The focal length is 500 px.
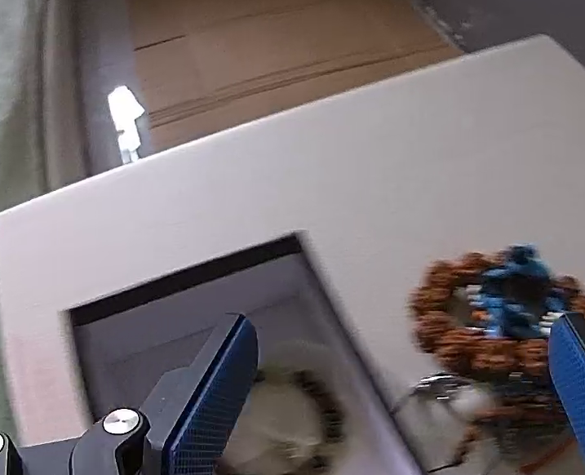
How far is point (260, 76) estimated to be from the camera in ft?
3.17

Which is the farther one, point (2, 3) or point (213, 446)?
point (2, 3)

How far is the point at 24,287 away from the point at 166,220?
3.57 inches

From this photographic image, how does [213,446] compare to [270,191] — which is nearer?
[213,446]

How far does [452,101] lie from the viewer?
1.008 ft

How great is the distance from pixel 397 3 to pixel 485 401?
111.0 cm

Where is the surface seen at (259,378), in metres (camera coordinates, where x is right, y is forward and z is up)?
(-0.016, 0.214, -0.061)

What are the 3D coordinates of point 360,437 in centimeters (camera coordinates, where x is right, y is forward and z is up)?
(2.6, 20.3, -8.6)

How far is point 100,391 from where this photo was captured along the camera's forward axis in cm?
17.7

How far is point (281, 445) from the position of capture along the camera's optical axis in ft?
0.65

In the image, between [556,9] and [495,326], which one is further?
[556,9]

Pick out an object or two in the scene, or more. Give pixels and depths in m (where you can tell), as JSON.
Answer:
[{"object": "beaded bracelet", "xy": [286, 445]}, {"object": "white tabletop", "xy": [560, 143], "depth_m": 0.284}, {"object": "open jewelry box", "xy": [266, 404], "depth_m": 0.207}]

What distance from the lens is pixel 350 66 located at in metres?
0.97

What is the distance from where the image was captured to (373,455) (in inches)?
7.84

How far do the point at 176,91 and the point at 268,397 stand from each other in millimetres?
851

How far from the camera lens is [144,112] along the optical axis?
0.93 meters

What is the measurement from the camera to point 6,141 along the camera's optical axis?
352 millimetres
